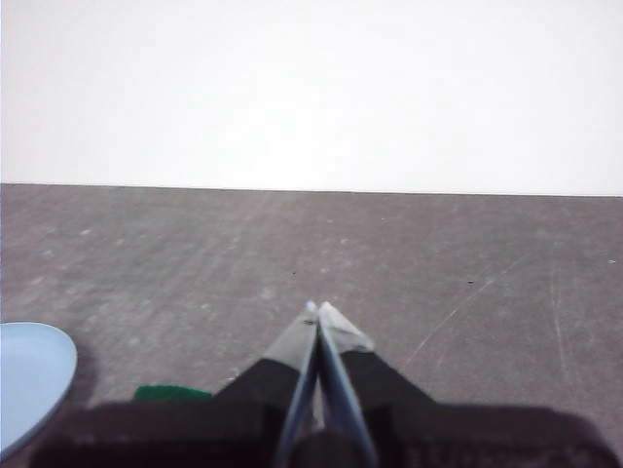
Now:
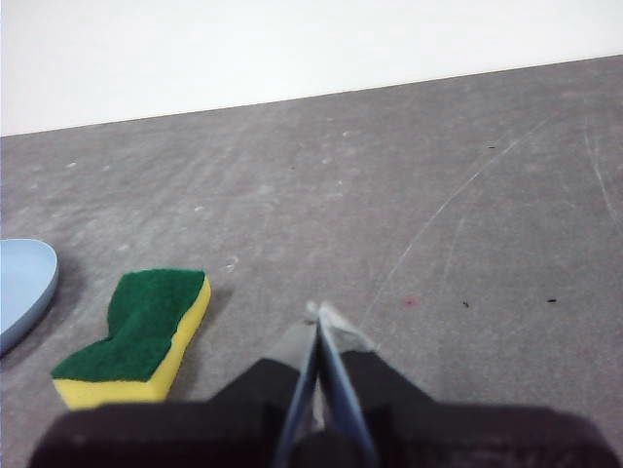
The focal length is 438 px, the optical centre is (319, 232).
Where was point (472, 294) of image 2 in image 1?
hidden
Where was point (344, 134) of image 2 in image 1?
[342, 241]
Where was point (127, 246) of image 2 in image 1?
[136, 339]
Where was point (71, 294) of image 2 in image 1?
[84, 388]
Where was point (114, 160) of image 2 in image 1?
[127, 234]
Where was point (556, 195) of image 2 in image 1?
[520, 347]
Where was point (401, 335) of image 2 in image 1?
out of view
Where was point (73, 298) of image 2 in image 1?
[86, 393]
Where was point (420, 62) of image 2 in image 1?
[415, 177]
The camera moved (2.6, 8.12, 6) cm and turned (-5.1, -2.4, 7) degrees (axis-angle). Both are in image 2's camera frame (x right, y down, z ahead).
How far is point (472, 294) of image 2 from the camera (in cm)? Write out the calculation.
In image 1: hidden, so can't triangulate
Depth ≈ 30.0 cm
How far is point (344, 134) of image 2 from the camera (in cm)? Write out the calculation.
In image 1: (342, 241)
Lens distortion: small
Corrected for the turn = (342, 241) rotated by (5.1, 2.4, -7) degrees = (359, 198)
Parallax in y = 198 − 134 = 64 px
Pixels from centre = 198 − 232 = -34 px
Depth = (focal length × move down − pixels from centre × move ahead) ÷ parallax = (438 × 8.12 − (-34) × 6) ÷ 64 = (3556.56 − (-204)) ÷ 64 = 3760.56 ÷ 64 = 58.8 cm
